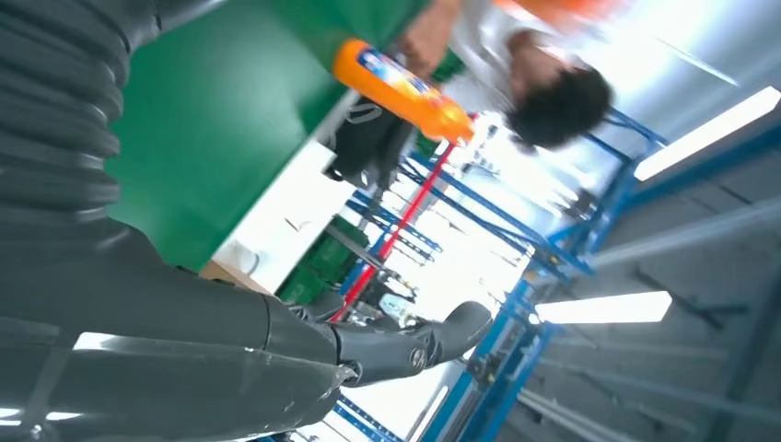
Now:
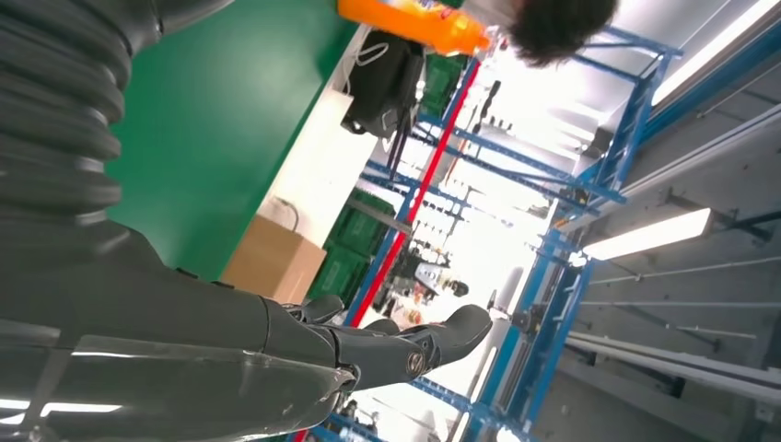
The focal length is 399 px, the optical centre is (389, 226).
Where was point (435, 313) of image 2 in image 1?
hidden
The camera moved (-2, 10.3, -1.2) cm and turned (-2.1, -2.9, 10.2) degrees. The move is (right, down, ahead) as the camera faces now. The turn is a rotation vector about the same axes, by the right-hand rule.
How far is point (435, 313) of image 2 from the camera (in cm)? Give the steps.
In image 1: hidden, so can't triangulate
Estimated depth: about 311.0 cm
